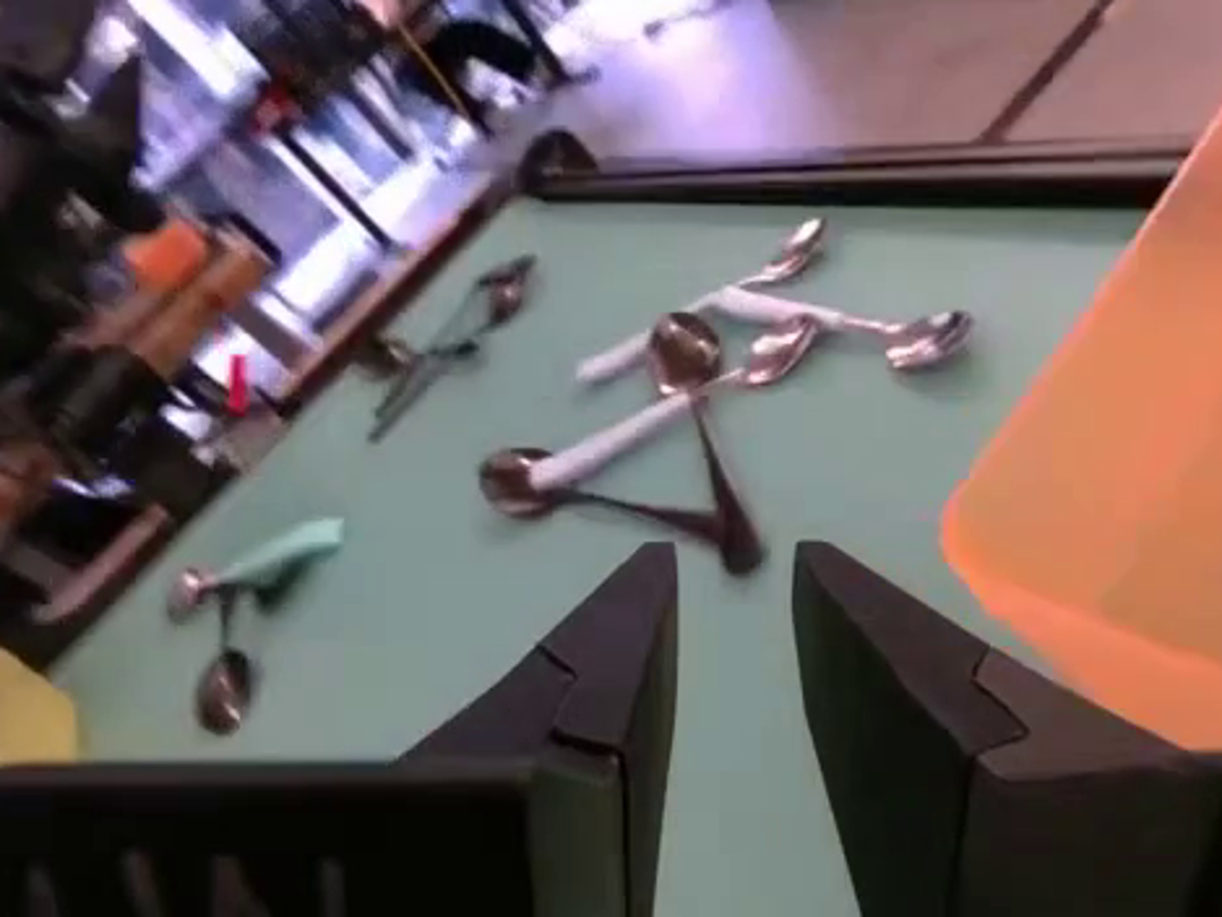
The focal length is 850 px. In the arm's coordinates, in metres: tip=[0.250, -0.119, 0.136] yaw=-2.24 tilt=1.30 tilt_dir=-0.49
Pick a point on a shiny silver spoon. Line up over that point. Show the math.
Shiny silver spoon: pixel (686, 352)
Where the gripper would land: below the image
Offset right in the image ≈ -0.077 m
Offset up in the image ≈ 0.260 m
Image right, in the arm's axes = (cos(yaw), sin(yaw)) = (cos(-2.24), sin(-2.24)) = (-0.620, -0.784)
Image up, in the arm's axes = (-sin(yaw), cos(yaw)) = (0.784, -0.620)
Move = offset right × image right + offset up × image up = -0.077 × (-0.620, -0.784) + 0.260 × (0.784, -0.620) = (0.252, -0.101) m
Target = tip + move = (0.250, -0.119) + (0.252, -0.101) = (0.502, -0.220) m
Length of the move = √(0.252² + (-0.101)²) = 0.271 m
Lined up already (within 0.02 m)? 0.271 ≥ 0.02, so no
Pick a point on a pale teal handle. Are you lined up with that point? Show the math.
Pale teal handle: pixel (308, 540)
Where the gripper would land: below the image
Offset right in the image ≈ -0.338 m
Offset up in the image ≈ 0.274 m
Image right, in the arm's axes = (cos(yaw), sin(yaw)) = (cos(-2.24), sin(-2.24)) = (-0.620, -0.784)
Image up, in the arm's axes = (-sin(yaw), cos(yaw)) = (0.784, -0.620)
Move = offset right × image right + offset up × image up = -0.338 × (-0.620, -0.784) + 0.274 × (0.784, -0.620) = (0.424, 0.095) m
Target = tip + move = (0.250, -0.119) + (0.424, 0.095) = (0.674, -0.024) m
Length of the move = √(0.424² + 0.095²) = 0.435 m
Lined up (within 0.02 m)? 0.435 ≥ 0.02, so no
